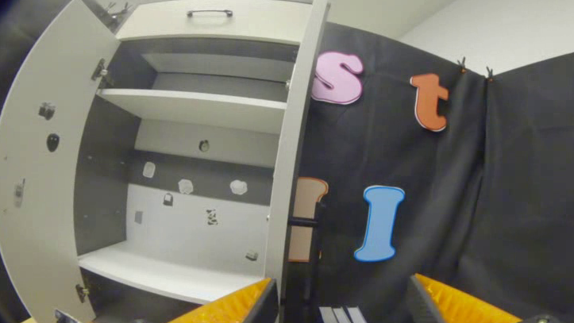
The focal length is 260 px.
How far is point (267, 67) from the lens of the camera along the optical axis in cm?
63.3

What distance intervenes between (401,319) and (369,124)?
863 millimetres

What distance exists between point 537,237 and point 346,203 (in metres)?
0.64

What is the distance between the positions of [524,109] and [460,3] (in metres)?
1.28

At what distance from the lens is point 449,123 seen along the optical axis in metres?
0.80

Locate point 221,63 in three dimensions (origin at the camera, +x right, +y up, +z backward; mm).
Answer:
(-187, 298, -639)

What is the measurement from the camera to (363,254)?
782 millimetres

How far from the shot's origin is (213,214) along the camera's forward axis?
72.4 cm

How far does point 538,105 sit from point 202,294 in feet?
3.91

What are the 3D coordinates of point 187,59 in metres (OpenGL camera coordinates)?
(-0.283, 0.313, -0.615)

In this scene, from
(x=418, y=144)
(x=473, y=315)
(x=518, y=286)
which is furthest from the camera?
(x=418, y=144)

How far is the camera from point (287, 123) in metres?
0.21

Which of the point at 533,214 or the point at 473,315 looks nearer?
the point at 473,315

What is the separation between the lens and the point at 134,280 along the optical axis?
45.3cm

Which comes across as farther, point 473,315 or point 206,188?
point 206,188

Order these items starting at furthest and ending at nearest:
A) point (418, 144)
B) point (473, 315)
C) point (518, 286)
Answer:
point (418, 144) → point (518, 286) → point (473, 315)

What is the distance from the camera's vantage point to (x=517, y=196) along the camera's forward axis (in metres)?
0.56

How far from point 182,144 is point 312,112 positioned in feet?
1.41

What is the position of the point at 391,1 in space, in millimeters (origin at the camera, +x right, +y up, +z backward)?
(729, 1453, -1527)

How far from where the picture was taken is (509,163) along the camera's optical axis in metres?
0.63

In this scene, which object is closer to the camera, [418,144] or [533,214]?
[533,214]

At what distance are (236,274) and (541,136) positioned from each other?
1090 mm

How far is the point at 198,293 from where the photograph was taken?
489mm
